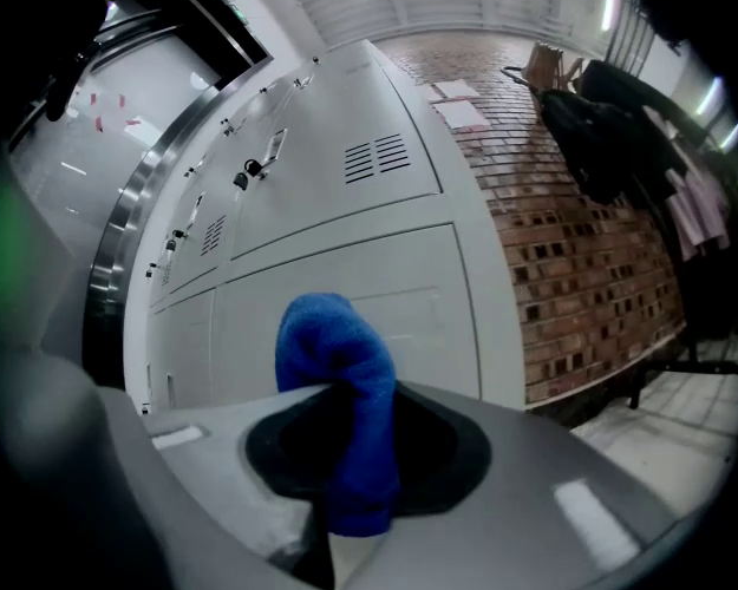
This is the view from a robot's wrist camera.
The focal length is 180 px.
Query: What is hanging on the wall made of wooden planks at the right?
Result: That wall is brick rather than wooden planks, and dark garments appear to hang near it.
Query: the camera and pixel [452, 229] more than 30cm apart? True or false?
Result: False
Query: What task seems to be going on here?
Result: The gripper seems to be moving a piece of fabric near some lockers or cabinets, though the exact goal isn't clear.
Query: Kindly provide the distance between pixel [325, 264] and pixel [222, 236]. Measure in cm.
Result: 21.8cm
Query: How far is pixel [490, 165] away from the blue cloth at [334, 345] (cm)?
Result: 88.6cm
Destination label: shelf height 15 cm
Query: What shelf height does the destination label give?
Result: The label gives a shelf height of 15 cm.
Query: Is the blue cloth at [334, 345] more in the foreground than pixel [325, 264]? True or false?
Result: True
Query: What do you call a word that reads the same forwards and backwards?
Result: It is called a palindrome.
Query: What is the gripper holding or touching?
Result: It appears to be holding a soft blue piece of fabric.
